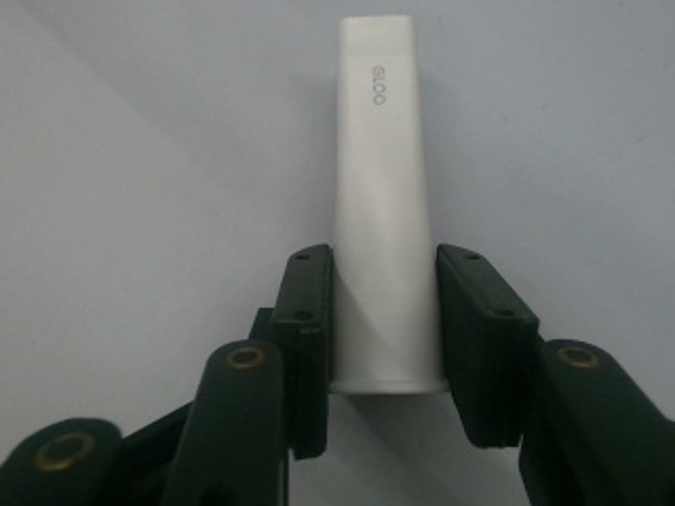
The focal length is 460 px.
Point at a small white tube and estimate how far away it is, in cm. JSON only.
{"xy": [387, 342], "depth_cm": 7.3}
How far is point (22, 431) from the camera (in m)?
0.104
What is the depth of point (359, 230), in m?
0.080
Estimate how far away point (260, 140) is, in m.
0.126
